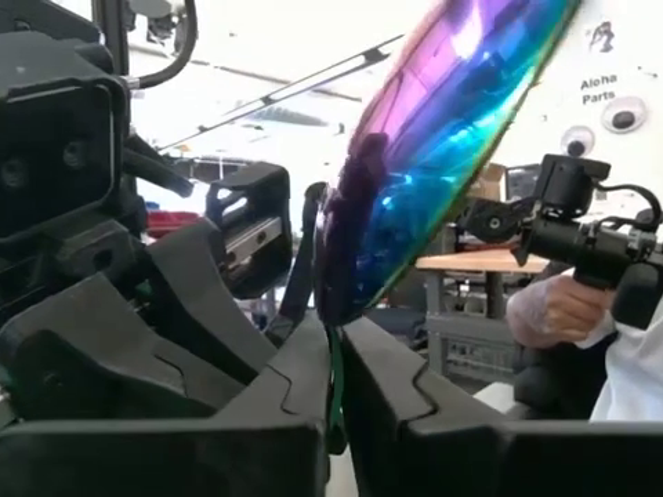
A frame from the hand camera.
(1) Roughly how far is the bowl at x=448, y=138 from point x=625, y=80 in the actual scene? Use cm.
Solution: Around 391 cm, point to point.
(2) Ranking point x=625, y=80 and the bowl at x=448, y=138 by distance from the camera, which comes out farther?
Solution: Point x=625, y=80 sits farther back.
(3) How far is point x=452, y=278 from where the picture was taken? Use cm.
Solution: Estimated at 250 cm.
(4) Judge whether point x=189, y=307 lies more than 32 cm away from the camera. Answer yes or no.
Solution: no
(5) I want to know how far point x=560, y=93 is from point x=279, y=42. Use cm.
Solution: Just about 249 cm.
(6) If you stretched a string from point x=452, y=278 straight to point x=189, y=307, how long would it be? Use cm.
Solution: Best guess: 247 cm.
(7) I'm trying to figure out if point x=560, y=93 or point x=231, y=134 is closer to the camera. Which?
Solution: That's point x=560, y=93.
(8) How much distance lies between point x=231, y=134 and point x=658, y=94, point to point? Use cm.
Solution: Roughly 371 cm.
